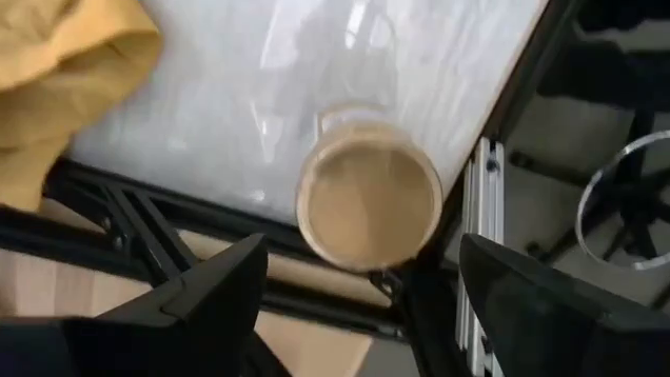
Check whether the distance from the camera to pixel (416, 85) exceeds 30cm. No
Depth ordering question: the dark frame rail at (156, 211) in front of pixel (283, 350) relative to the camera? Yes
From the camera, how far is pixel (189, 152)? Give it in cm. Approx. 24.0cm
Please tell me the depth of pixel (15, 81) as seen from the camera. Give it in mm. Approx. 192mm
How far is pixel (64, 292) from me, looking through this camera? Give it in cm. Approx. 27.6cm
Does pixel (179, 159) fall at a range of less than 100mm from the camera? No
